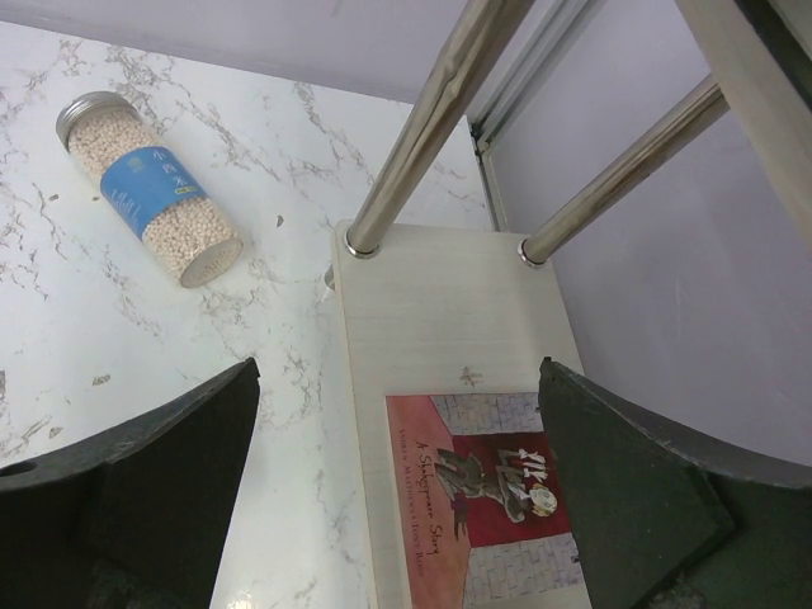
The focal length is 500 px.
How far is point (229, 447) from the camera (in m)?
0.125
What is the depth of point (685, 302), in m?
0.386
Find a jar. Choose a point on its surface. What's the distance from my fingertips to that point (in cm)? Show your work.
Where the fingertips would meet: pixel (397, 374), depth: about 14.9 cm
Jar: pixel (140, 176), depth: about 34.5 cm
Forward = object depth - fingertip depth = 34.5 - 14.9 = 19.6 cm
Right of the fingertips: about -18.3 cm
Down from the fingertips: about -11.1 cm
Straight-line distance = sqrt(forward^2 + right^2 + down^2) = sqrt(19.6^2 + (-18.3)^2 + (-11.1)^2) = 29.0 cm
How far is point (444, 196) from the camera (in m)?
0.524
